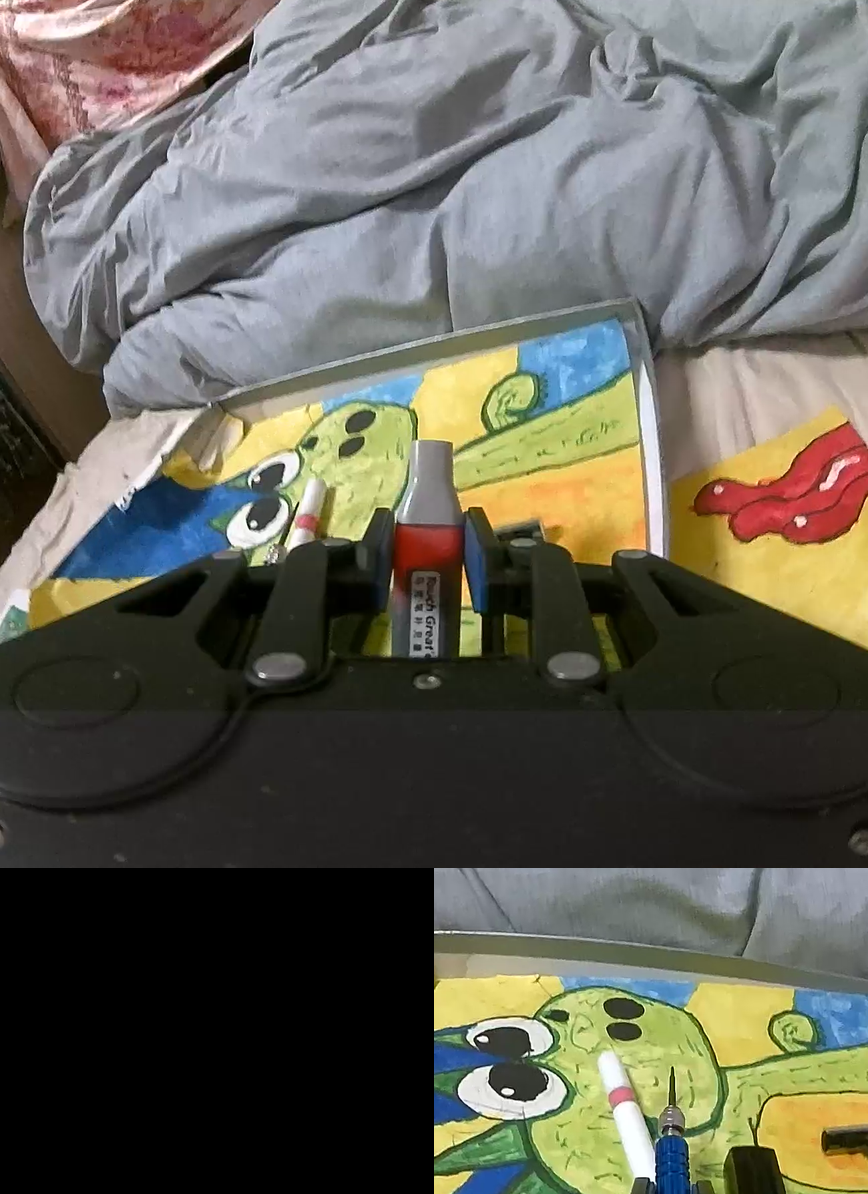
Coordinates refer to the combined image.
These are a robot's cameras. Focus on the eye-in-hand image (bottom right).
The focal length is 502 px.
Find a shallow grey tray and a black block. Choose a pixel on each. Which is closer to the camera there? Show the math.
Shallow grey tray: pixel (642, 949), depth ≈ 31.7 cm
Black block: pixel (754, 1179), depth ≈ 18.3 cm
Comparison: 18.3 < 31.7
Closer to the camera: black block
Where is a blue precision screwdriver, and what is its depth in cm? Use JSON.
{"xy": [672, 1179], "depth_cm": 15.2}
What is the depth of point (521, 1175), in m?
0.194
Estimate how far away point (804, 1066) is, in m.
0.287
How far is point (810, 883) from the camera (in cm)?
31.1
